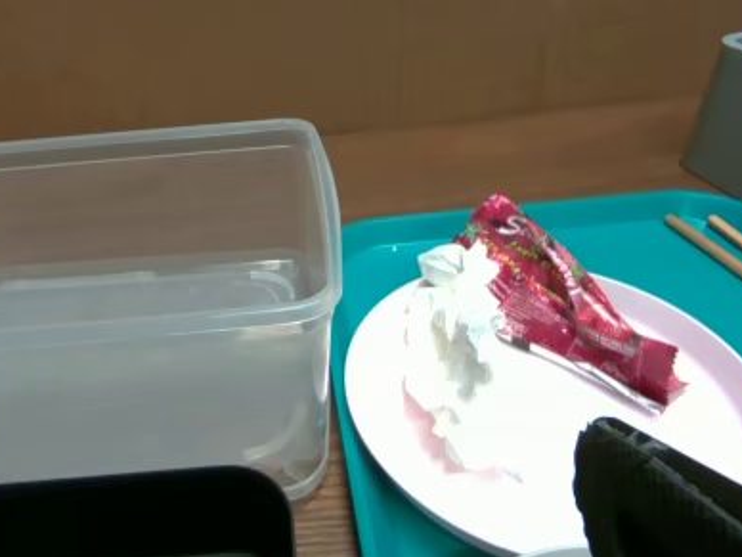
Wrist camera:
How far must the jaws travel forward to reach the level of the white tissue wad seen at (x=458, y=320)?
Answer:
About 16.8 cm.
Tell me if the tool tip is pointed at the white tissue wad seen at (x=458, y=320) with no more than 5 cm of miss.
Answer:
No.
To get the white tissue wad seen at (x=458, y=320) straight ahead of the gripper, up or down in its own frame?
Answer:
Down.
